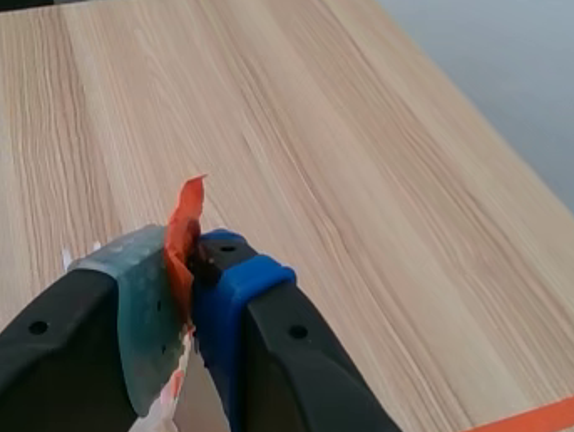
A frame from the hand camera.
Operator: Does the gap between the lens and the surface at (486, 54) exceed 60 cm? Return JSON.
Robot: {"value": true}
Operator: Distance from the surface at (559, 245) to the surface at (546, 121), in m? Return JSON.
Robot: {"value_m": 0.548}
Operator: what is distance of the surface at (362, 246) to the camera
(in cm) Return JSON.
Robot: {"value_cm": 56.8}
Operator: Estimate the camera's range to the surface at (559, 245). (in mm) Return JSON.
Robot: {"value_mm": 582}
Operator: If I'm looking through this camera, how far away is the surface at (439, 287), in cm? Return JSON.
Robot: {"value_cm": 54.1}
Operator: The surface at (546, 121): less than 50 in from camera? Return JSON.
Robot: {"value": true}
